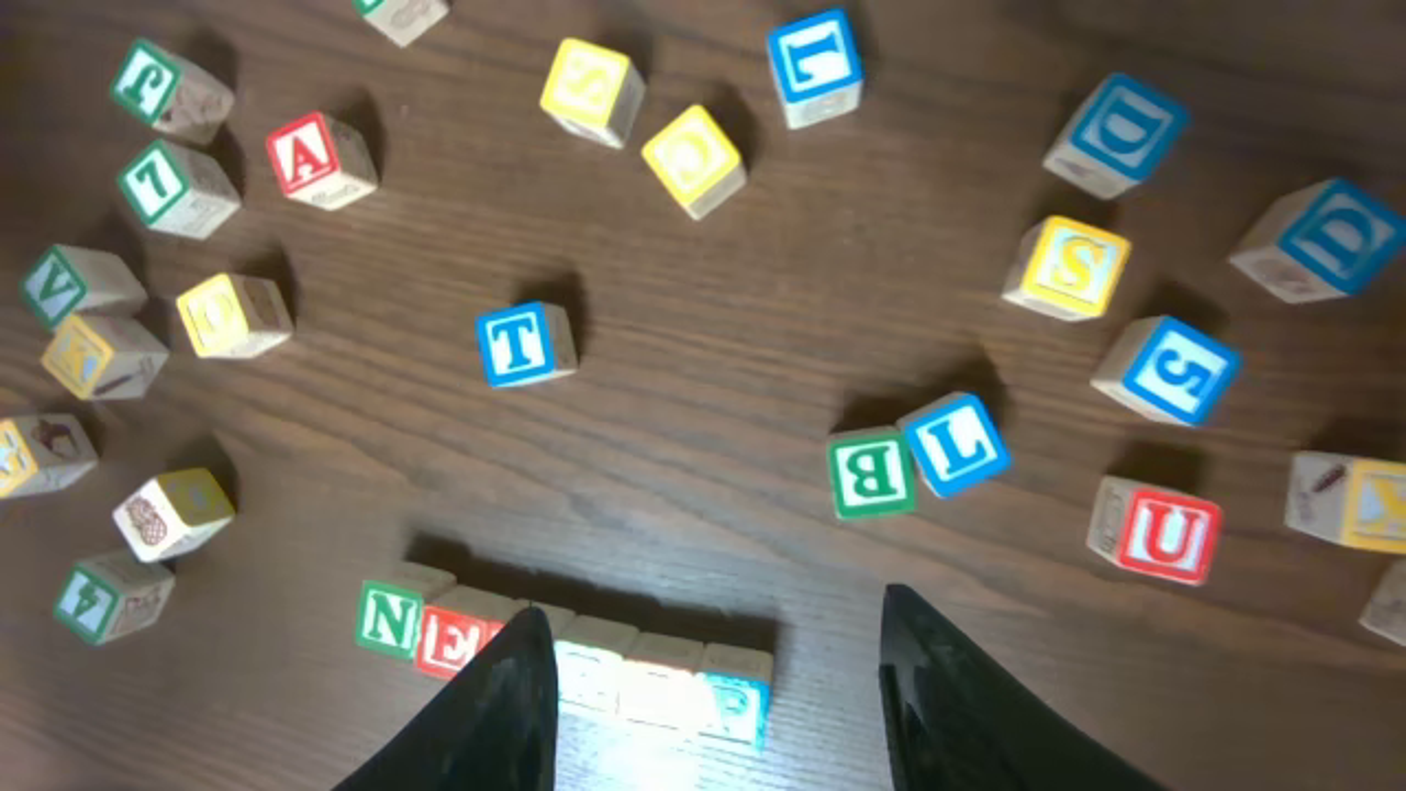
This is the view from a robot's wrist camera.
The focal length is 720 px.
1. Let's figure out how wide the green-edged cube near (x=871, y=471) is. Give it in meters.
approx. 0.030 m
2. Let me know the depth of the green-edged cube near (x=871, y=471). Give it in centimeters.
approx. 27.2 cm
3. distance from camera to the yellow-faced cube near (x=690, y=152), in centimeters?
approx. 27.9 cm
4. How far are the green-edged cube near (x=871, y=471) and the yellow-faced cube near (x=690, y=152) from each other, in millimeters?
approx. 142 mm
